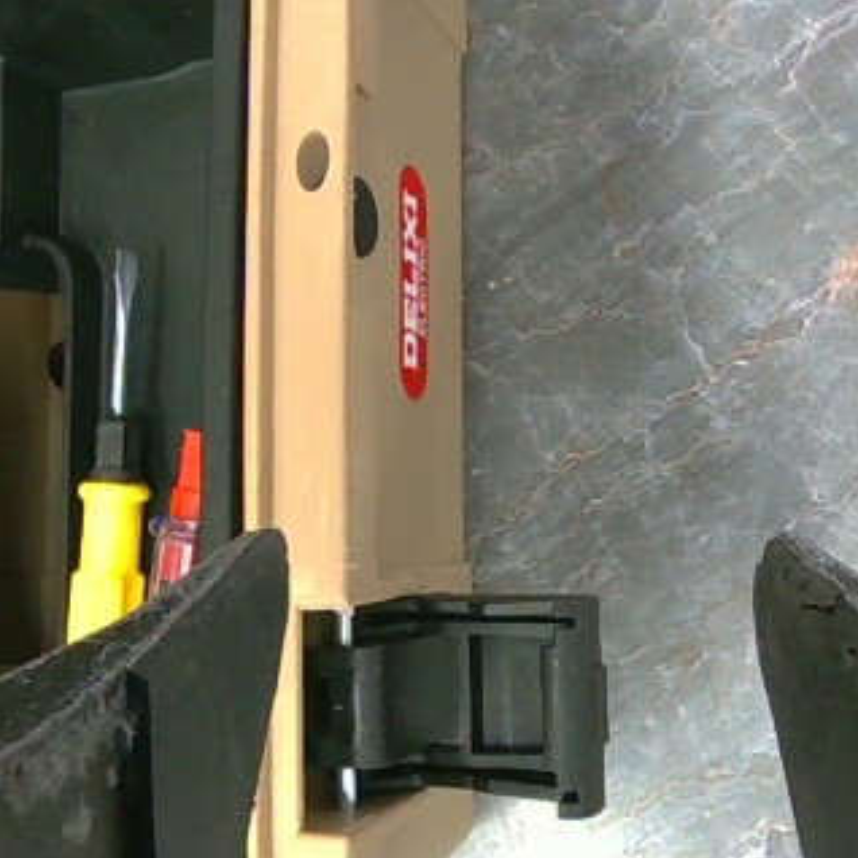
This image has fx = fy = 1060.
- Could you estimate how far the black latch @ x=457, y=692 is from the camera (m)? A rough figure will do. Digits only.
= 0.27
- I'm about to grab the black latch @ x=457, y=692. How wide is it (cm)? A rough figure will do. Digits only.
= 5
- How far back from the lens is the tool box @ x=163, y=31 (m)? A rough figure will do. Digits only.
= 0.29
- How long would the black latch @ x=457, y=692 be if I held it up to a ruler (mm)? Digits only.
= 70
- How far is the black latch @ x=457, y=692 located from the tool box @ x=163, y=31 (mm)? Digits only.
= 198
